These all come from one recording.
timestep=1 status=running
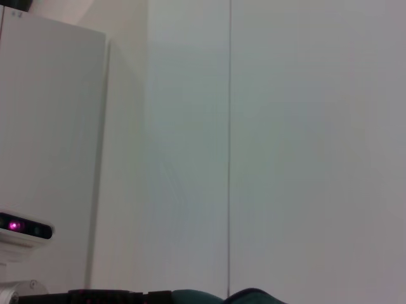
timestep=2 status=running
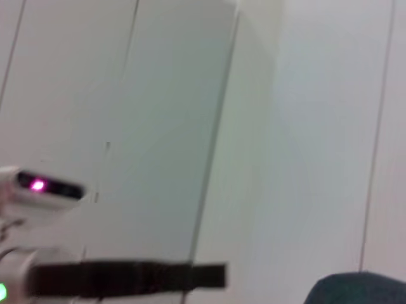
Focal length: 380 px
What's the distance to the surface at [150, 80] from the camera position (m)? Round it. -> 1.3
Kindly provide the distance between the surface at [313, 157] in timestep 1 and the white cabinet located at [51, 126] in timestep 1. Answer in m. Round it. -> 1.0
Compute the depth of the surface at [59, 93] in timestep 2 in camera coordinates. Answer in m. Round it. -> 1.3
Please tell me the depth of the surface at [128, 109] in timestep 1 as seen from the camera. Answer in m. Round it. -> 1.2
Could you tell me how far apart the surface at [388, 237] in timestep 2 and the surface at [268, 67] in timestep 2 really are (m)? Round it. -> 0.6
